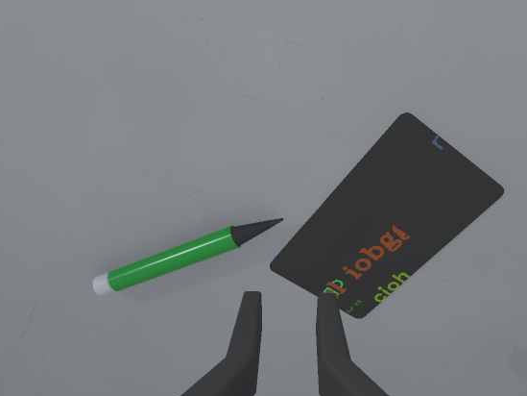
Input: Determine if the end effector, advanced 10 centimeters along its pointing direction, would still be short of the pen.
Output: no
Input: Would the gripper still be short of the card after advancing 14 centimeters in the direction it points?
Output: no
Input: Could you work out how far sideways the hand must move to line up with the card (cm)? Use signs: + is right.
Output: 3.9
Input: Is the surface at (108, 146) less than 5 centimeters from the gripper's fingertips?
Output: no
